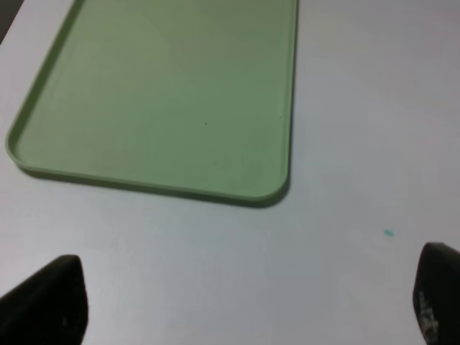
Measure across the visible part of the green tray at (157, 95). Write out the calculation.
Real span ≈ 26.5 cm
Opposite edges: (31, 88), (291, 101)
Span in pixels = √((291 − 31)² + (101 − 88)²) = 260 px
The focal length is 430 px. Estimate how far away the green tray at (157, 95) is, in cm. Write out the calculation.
Distance from the camera = focal length × real span ÷ span in pixels = 430 × 26.5 ÷ 260 = 43.8 cm
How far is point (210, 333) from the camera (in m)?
0.33
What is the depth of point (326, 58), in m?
0.50
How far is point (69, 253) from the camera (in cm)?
35.8
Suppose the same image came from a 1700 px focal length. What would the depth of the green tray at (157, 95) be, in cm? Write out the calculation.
Distance from the camera = focal length × real span ÷ span in pixels = 1700 × 26.5 ÷ 260 = 173.3 cm
